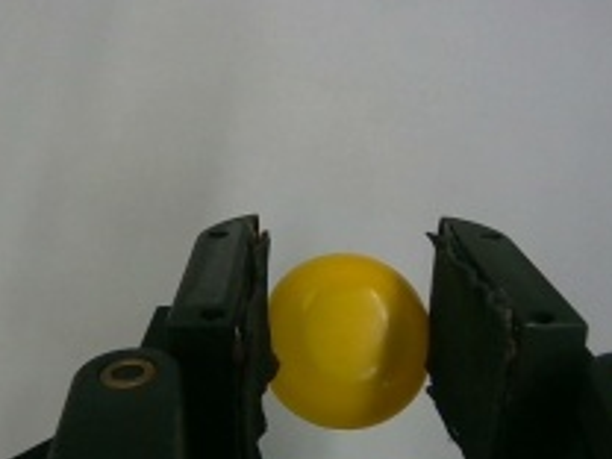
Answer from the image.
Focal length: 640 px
What's the depth of point (239, 451) in this frame (centimetres)?

About 7.5 cm

Tell me: the small yellow ball or point (548, 33), which is nearer the camera?

The small yellow ball

What is the direct line distance between point (551, 86) and point (48, 313) (centimetres)?

About 18.1 cm

